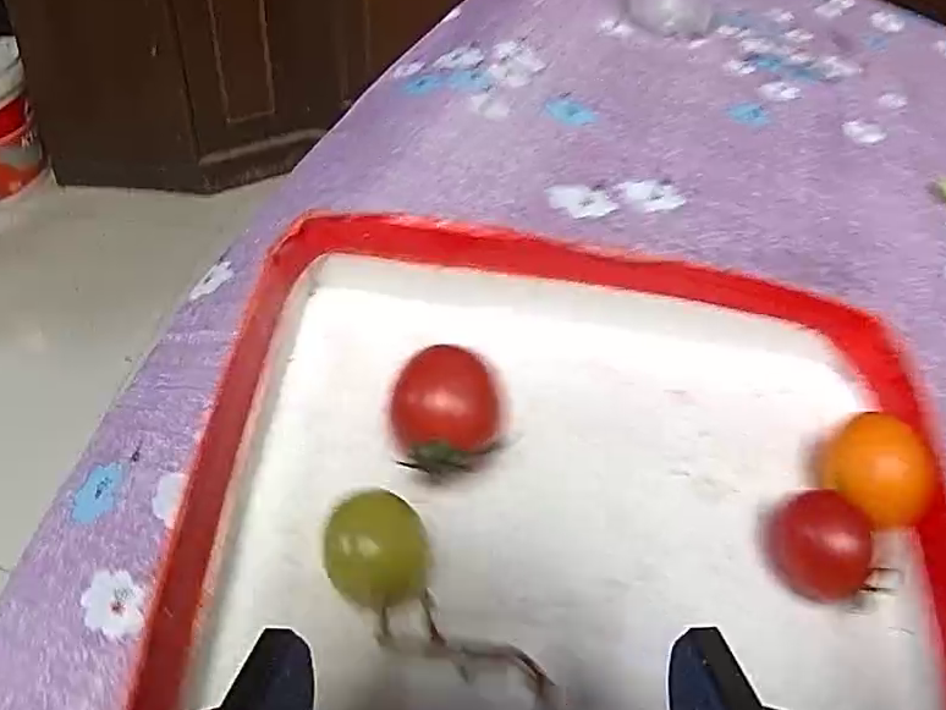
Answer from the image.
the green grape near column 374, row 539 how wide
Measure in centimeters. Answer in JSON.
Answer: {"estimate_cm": 2.4}
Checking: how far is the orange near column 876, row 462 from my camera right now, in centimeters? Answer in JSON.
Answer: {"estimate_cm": 19.5}
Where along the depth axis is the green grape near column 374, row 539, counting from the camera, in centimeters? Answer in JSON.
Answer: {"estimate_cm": 16.8}
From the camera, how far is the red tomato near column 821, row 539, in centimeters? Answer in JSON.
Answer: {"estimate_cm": 18.4}
